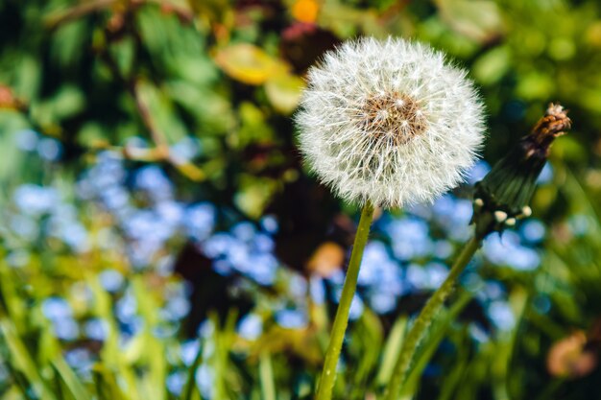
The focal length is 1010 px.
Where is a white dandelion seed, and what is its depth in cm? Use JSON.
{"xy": [390, 123], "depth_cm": 24.6}
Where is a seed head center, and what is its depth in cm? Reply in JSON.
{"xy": [392, 117], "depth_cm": 24.6}
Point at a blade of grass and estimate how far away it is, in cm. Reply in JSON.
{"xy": [392, 351], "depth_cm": 34.0}
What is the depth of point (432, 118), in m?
0.25
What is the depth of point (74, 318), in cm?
42.3
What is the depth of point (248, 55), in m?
0.35
